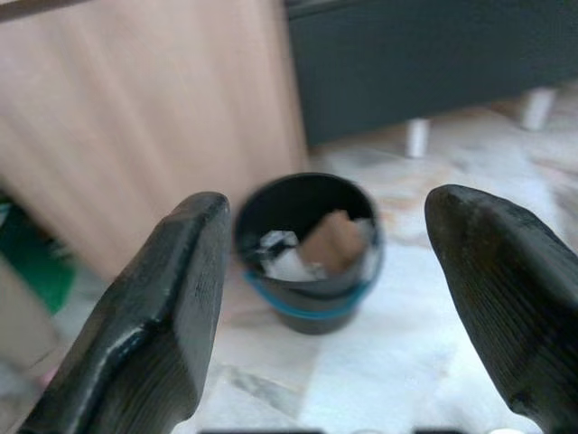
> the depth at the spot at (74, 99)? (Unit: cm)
around 57 cm
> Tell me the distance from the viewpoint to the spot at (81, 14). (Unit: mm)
around 494 mm
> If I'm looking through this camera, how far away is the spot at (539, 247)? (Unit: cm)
around 6 cm
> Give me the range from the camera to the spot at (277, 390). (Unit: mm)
around 762 mm
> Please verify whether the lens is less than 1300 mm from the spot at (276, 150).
yes
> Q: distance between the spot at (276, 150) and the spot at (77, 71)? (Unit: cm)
around 36 cm
